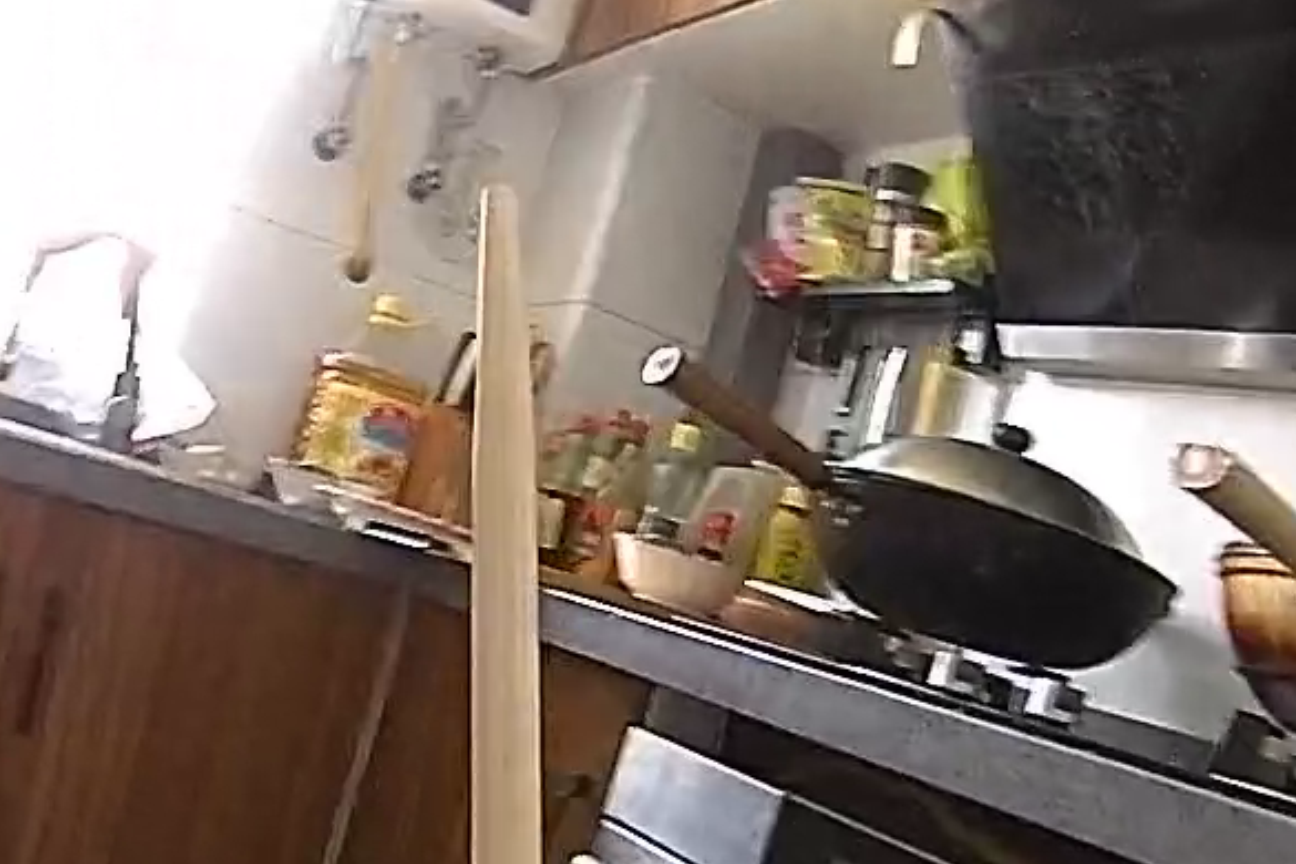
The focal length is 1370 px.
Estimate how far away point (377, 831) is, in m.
1.420
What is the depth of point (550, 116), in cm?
201.4
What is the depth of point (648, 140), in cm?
185.0
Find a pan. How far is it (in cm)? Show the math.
Pixel: (960, 541)
Edges: (872, 611), (921, 436)
Size in the image = √((921 - 872)² + (611 - 436)²) = 182 px
Real size ≈ 15.0 cm
Distance = focal length × real size / size in the image = 1370 × 15.0 / 182 = 112.9 cm
